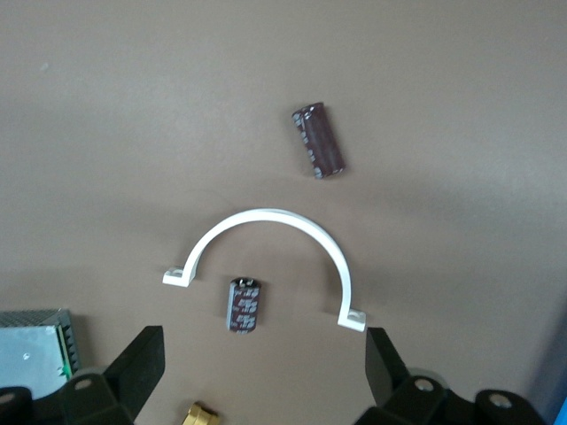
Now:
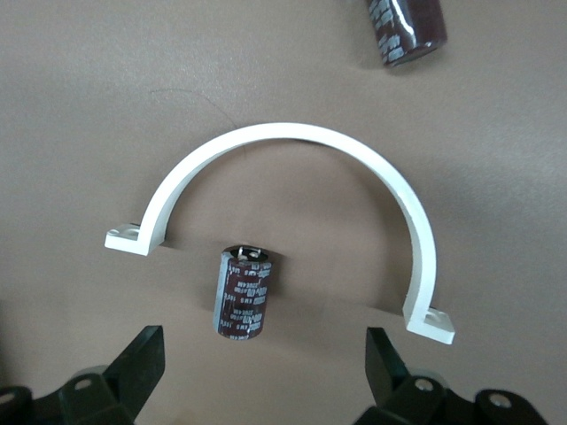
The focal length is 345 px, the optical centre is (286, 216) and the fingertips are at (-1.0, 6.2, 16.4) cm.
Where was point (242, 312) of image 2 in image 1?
[243, 317]
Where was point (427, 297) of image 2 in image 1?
[347, 304]
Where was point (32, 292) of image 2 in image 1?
[111, 311]
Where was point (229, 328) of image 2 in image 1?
[235, 327]
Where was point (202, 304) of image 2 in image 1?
[219, 313]
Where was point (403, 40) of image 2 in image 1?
[322, 169]
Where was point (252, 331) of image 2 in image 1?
[249, 328]
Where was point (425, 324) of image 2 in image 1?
[349, 320]
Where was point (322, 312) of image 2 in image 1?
[291, 315]
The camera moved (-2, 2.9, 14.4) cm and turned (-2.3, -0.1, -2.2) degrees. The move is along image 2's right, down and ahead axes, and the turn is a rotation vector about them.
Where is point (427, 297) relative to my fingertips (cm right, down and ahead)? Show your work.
Same point in image 1: (347, 304)
Lens distortion: small
With the camera's turn undone = (347, 304) rotated by (2.3, 0.1, 2.2) degrees = (344, 292)
Shift in x = 344 - 427 = -83 px
Pixels from centre = 344 - 286 = 58 px
Depth = (focal length * move right - pixels from centre * move ahead) / shift = (345 * (-2) - 58 * 14.4) / (-83) = (-690 - 835.2) / (-83) = -1525.2 / (-83) = 18.4 cm
Right of the camera ≈ 7.6 cm
Down from the camera ≈ 4.4 cm
Offset = (right, down, depth) - fingertips = (7.6, 4.4, 18.4) - (-1.0, 6.2, 16.4) = (8.6, -1.8, 2.0) cm
Between the fingers? no
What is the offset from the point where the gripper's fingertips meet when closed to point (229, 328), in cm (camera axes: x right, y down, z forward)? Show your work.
Same point in image 1: (235, 327)
Lens distortion: small
With the camera's turn undone = (235, 327) rotated by (2.3, 0.1, 2.2) degrees = (232, 310)
Shift in y = 310 - 328 = -18 px
Pixels from centre = 310 - 216 = 94 px
Depth = (focal length * move down - pixels from centre * move ahead) / shift = (345 * 2.9 - 94 * 14.4) / (-18) = (1000.5 - 1353.6) / (-18) = -353.1 / (-18) = 19.6 cm
Right of the camera = (x - centre x) * depth / focal length = (229 - 286) * 19.6 / 345 = -3.2 cm
Down from the camera = (y - centre y) * depth / focal length = (328 - 216) * 19.6 / 345 = 6.4 cm
Offset = (right, down, depth) - fingertips = (-3.2, 6.4, 19.6) - (-1.0, 6.2, 16.4) = (-2.2, 0.2, 3.2) cm
Between the fingers? no
